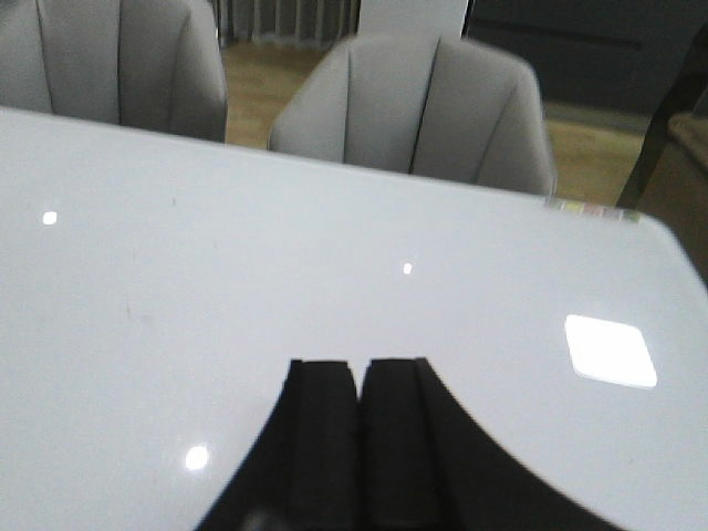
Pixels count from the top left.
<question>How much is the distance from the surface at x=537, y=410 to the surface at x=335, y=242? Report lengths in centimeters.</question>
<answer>About 29.5cm, straight-line.</answer>
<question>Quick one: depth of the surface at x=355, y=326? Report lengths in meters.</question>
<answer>Estimated at 0.550m.</answer>
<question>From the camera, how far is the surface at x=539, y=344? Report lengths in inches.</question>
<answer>The surface at x=539, y=344 sits about 22.2in away.</answer>
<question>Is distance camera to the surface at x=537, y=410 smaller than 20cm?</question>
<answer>No</answer>
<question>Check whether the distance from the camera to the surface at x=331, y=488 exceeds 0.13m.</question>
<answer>No</answer>
